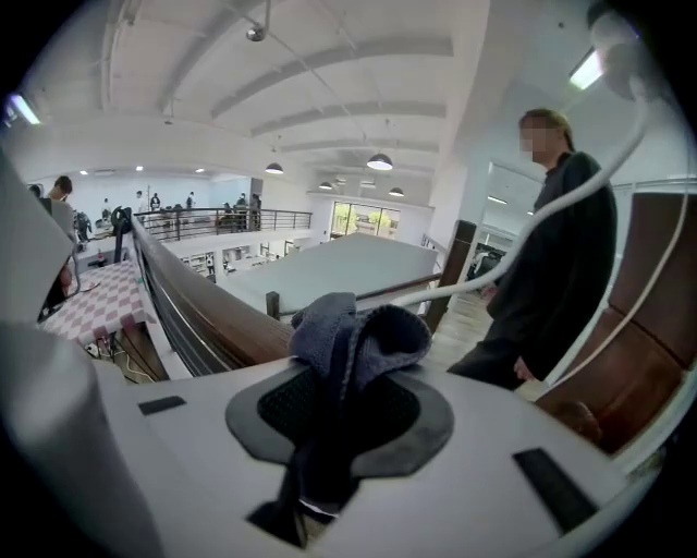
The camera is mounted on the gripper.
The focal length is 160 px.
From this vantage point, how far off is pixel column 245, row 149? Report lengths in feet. 13.1 feet
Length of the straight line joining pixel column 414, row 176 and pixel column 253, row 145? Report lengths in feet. 19.2 feet
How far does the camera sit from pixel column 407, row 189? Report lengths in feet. 19.4 feet
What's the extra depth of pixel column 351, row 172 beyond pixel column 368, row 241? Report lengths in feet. 14.4 feet
